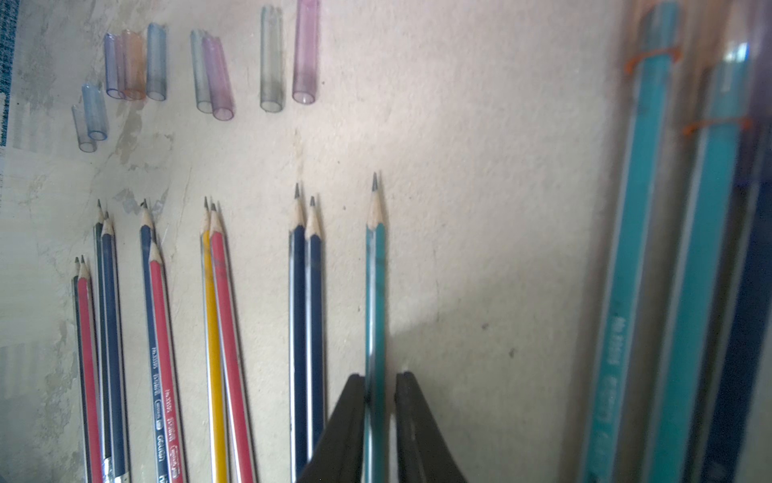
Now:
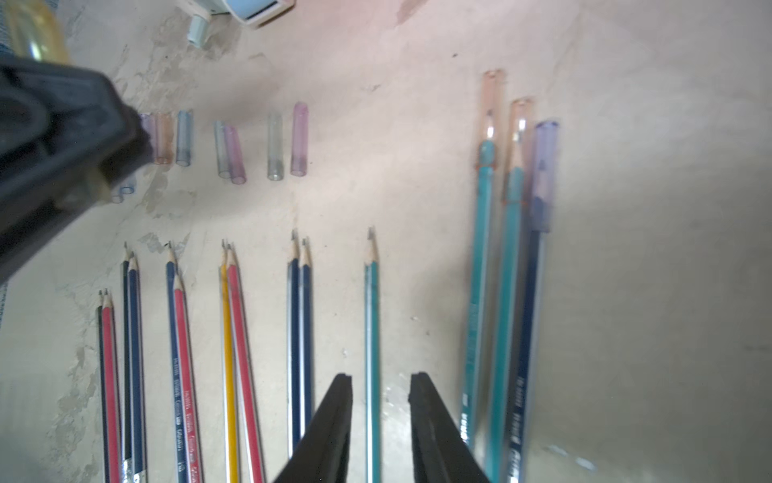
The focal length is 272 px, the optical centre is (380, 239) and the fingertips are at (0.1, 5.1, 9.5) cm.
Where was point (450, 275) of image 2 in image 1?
[555, 259]
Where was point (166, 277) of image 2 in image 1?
[141, 246]
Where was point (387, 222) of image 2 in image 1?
[443, 171]
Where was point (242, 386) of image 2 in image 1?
[230, 394]
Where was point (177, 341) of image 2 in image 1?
[155, 328]
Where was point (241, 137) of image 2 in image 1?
[227, 53]
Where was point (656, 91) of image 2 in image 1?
out of view
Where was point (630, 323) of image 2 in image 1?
out of view
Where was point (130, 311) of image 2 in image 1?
[105, 285]
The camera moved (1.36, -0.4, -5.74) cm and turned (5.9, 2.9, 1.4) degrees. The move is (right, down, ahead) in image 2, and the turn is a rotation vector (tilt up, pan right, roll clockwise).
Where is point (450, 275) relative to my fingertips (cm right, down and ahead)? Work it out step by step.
In image 1: (555, 259)
Lens distortion: small
Corrected for the turn = (555, 259) rotated by (-5.9, -2.9, -1.4) degrees = (539, 282)
Shift in x = 539 − 450 = 89 px
Pixels from centre = 539 − 380 = 159 px
Depth = (focal length × move right − pixels from centre × move ahead) / shift = (272 × 1.36 − 159 × (-5.74)) / 89 = (369.92 − (-912.66)) / 89 = 1282.58 / 89 = 14.4 cm
Right of the camera = (x − centre x) × depth / focal length = (450 − 380) × 14.4 / 272 = 3.7 cm
Down from the camera = (y − centre y) × depth / focal length = (275 − 239) × 14.4 / 272 = 1.9 cm
Offset = (right, down, depth) − fingertips = (3.7, 1.9, 14.4) − (0.1, 5.1, 9.5) = (3.6, -3.2, 4.9) cm
Would the fingertips close on that exact spot? no
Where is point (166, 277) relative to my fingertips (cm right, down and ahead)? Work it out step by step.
In image 1: (141, 246)
Lens distortion: small
Corrected for the turn = (141, 246) rotated by (-5.9, -2.9, -1.4) degrees = (114, 282)
Shift in x = 114 − 166 = -52 px
Pixels from centre = 114 − 380 = -266 px
Depth = (focal length × move right − pixels from centre × move ahead) / shift = (272 × 1.36 − (-266) × (-5.74)) / (-52) = (369.92 − 1526.84) / (-52) = -1156.92 / (-52) = 22.2 cm
Right of the camera ≈ -17.6 cm
Down from the camera ≈ 2.9 cm
Offset = (right, down, depth) − fingertips = (-17.6, 2.9, 22.2) − (0.1, 5.1, 9.5) = (-17.7, -2.2, 12.7) cm
Would the fingertips close on that exact spot? no
